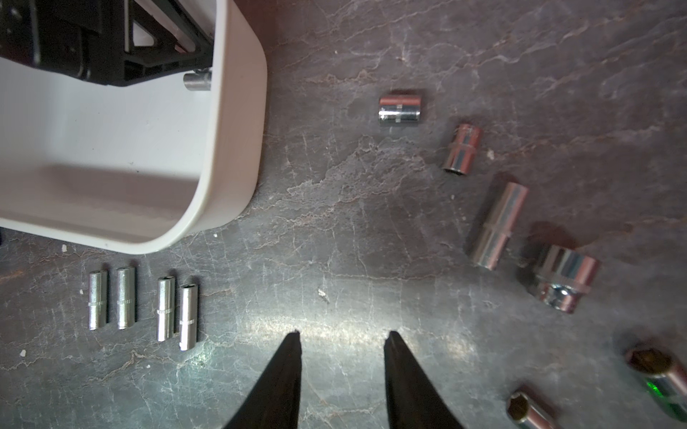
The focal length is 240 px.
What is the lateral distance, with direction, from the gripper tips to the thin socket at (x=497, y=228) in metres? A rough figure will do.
Right: 0.09 metres.
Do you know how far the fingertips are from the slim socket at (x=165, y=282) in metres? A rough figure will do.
0.17 metres.
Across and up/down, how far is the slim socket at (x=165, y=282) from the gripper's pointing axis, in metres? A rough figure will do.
Left: 0.14 metres / down: 0.05 metres.
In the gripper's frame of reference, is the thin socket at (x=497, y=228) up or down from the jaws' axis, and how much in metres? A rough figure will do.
Up: 0.02 metres.
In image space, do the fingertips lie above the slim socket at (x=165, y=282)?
No.
